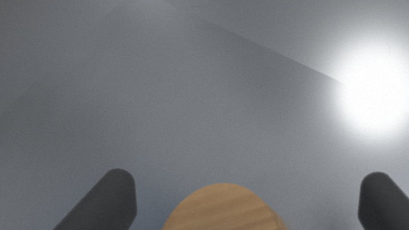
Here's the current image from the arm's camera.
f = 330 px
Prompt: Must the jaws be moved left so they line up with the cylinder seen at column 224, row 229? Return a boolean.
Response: true

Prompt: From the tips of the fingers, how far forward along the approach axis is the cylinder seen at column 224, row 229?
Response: 26 mm

